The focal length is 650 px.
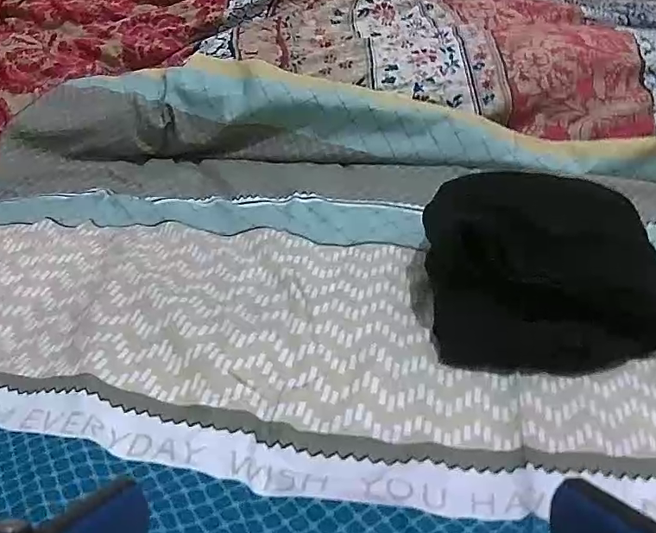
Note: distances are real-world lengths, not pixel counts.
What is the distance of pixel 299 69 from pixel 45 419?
574mm

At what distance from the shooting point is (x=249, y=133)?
0.797m

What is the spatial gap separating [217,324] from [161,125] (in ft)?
1.401

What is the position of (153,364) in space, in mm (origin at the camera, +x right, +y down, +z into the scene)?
(-126, 69, 447)

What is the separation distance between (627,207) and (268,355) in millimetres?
344

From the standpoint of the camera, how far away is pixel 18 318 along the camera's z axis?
50.9 centimetres

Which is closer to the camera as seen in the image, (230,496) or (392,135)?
(230,496)

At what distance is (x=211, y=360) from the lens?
1.434 ft

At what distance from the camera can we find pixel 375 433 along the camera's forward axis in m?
0.394

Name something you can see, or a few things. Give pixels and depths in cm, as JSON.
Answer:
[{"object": "patterned bedspread", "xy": [204, 330], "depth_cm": 47.0}, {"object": "black pants", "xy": [549, 278], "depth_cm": 46.0}, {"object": "rumpled red floral quilt", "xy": [14, 36], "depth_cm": 88.4}]

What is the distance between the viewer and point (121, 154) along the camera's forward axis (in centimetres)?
82.3

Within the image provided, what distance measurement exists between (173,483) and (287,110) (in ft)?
1.752

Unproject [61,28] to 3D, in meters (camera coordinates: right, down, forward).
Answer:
(-0.448, -0.409, 0.973)

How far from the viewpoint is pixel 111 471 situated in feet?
1.150

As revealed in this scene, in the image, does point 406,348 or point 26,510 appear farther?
point 406,348

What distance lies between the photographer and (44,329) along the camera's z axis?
49.7 cm

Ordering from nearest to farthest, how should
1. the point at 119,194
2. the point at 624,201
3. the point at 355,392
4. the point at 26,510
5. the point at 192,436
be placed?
the point at 26,510 < the point at 192,436 < the point at 355,392 < the point at 624,201 < the point at 119,194

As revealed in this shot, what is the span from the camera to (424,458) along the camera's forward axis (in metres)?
0.372
